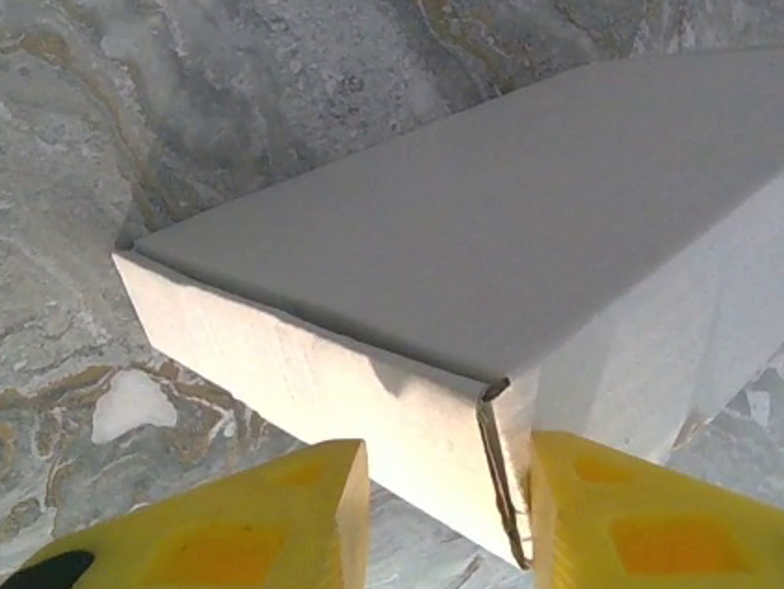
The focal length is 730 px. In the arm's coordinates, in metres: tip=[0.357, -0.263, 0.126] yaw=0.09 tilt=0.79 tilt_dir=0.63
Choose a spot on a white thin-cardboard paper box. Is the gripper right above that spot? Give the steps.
White thin-cardboard paper box: at (588, 253)
Where the gripper would land: (394, 454)
Error right in the image ≈ 0.034 m
Error up in the image ≈ 0.025 m
Image right, in the arm's axes = (cos(yaw), sin(yaw)) = (cos(0.09), sin(0.09)) = (0.996, 0.090)
Image up, in the arm's axes = (-sin(yaw), cos(yaw)) = (-0.090, 0.996)
Move = error right × image right + error up × image up = 0.034 × (0.996, 0.090) + 0.025 × (-0.090, 0.996) = (0.032, 0.028) m
New position = tip + move = (0.357, -0.263) + (0.032, 0.028) = (0.389, -0.235) m
Distance to move = √(0.032² + 0.028²) = 0.043 m
Lined up (within 0.02 m)? 0.043 ≥ 0.02, so no
